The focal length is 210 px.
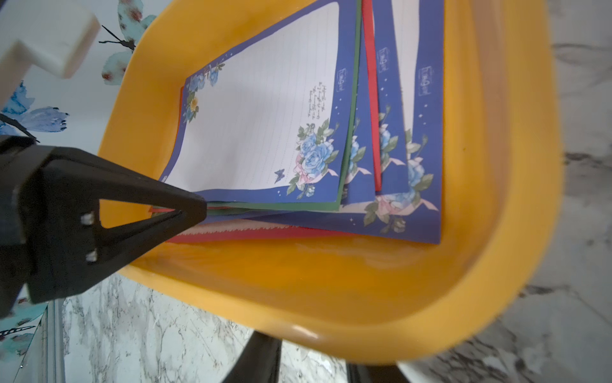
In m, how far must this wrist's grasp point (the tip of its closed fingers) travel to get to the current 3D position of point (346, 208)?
0.051

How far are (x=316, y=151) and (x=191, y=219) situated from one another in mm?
94

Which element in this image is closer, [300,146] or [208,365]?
[300,146]

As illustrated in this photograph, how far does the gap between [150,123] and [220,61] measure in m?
0.101

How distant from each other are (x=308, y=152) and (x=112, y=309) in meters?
0.346

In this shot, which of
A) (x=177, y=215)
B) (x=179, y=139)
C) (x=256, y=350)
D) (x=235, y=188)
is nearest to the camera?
(x=256, y=350)

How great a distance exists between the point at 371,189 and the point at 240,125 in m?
0.126

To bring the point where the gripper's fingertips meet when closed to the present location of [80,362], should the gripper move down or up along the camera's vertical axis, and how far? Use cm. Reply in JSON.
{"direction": "down", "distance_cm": 17.3}

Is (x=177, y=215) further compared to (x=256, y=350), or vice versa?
(x=177, y=215)

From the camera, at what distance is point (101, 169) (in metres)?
0.105

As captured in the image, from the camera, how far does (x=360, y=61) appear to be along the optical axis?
13.6 centimetres

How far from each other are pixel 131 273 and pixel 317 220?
11.1cm

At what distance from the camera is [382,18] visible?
5.24 inches

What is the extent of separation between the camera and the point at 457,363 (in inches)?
3.88

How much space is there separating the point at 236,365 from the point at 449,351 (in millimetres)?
99

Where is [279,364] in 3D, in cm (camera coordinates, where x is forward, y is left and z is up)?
(8.8, 1.2, -6.7)

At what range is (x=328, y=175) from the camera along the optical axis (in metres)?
0.122

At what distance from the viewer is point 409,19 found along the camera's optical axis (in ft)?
0.401

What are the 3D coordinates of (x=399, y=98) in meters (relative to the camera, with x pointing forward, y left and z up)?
(0.115, -0.049, 0.046)

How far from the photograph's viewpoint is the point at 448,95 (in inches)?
4.08

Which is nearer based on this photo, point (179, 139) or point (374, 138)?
point (374, 138)

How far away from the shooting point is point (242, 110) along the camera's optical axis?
18.6 cm

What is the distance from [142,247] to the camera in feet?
0.409

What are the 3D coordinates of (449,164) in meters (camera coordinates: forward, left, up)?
(0.097, -0.064, 0.011)

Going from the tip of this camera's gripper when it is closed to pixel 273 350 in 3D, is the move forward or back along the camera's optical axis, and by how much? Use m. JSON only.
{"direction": "back", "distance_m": 0.020}

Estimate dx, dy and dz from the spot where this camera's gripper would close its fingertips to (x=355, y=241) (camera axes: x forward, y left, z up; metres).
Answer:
(0.021, -0.025, 0.025)

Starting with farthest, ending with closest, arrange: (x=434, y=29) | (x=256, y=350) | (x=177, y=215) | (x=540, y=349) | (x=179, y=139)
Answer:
(x=179, y=139)
(x=177, y=215)
(x=434, y=29)
(x=540, y=349)
(x=256, y=350)
